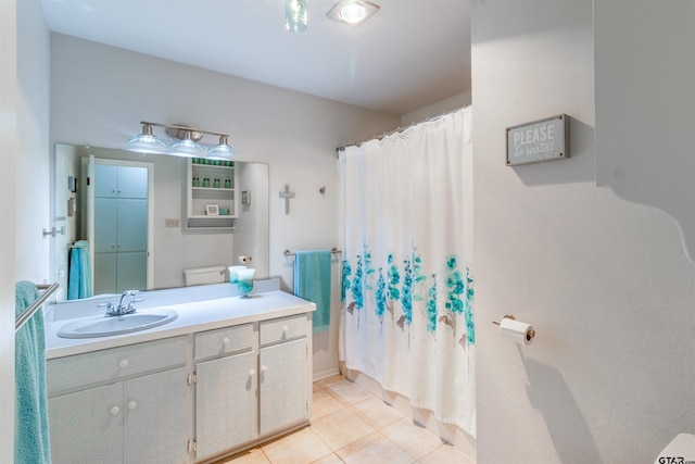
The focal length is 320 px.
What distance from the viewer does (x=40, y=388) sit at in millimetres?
879

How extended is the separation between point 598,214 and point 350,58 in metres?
1.73

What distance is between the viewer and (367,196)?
256 cm

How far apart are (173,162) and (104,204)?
48 centimetres

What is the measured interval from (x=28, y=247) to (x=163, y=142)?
40.9 inches

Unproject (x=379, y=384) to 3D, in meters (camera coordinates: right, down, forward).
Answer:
(0.25, 1.19, 2.50)

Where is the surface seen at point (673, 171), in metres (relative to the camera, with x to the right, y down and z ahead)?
(0.67, -0.13, 0.66)

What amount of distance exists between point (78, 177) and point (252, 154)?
107 cm

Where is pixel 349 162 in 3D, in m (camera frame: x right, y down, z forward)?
(0.01, -0.60, 2.73)

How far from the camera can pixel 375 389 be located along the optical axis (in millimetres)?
2543

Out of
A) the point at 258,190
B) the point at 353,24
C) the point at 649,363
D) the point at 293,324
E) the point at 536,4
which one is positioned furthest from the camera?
the point at 258,190

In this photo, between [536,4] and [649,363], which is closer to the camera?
[649,363]

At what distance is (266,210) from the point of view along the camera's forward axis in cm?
254

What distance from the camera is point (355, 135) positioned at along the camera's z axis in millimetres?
3016

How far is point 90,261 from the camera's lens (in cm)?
190

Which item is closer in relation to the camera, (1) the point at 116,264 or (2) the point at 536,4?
(2) the point at 536,4

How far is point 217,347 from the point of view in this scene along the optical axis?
1806 mm

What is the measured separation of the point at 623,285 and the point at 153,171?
97.2 inches

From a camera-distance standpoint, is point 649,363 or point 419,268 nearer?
point 649,363

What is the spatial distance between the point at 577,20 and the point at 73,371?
242 cm

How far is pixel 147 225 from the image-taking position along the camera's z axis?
6.83ft

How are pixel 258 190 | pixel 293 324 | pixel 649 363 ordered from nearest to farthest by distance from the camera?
pixel 649 363 → pixel 293 324 → pixel 258 190

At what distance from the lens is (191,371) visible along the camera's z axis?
5.68ft
